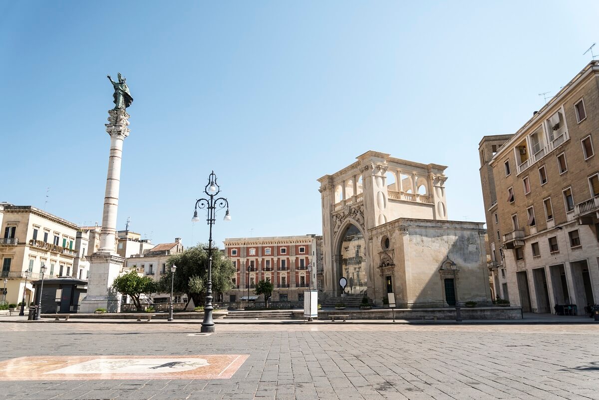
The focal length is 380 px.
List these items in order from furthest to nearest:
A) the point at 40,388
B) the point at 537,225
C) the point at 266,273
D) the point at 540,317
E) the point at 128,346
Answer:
1. the point at 266,273
2. the point at 537,225
3. the point at 540,317
4. the point at 128,346
5. the point at 40,388

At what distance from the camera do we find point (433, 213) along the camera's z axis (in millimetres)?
38750

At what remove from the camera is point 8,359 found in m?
8.08

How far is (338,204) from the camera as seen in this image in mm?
41375

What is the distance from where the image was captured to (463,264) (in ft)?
98.5

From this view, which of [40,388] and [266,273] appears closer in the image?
[40,388]

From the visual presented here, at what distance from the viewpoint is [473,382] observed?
5.54 meters

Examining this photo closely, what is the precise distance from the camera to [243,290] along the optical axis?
64.0 meters

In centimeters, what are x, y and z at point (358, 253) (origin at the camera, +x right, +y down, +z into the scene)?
(579, 528, 3691)

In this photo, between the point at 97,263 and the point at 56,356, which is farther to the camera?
the point at 97,263

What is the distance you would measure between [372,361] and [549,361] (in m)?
3.34

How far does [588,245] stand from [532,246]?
6.31 meters

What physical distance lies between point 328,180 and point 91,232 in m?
36.8

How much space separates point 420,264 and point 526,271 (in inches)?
347

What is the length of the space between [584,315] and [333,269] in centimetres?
2114

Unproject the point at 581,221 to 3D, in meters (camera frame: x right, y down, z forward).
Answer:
(16.80, 1.31, 22.42)

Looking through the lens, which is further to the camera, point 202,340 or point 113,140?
point 113,140

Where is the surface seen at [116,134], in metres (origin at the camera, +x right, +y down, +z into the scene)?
(-15.54, -5.55, 32.00)

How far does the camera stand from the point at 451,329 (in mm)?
15844

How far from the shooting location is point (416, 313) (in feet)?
73.2

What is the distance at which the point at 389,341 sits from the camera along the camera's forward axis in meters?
11.5

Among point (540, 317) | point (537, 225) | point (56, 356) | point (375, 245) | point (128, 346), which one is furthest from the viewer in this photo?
point (375, 245)

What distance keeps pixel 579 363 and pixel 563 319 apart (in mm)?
16258
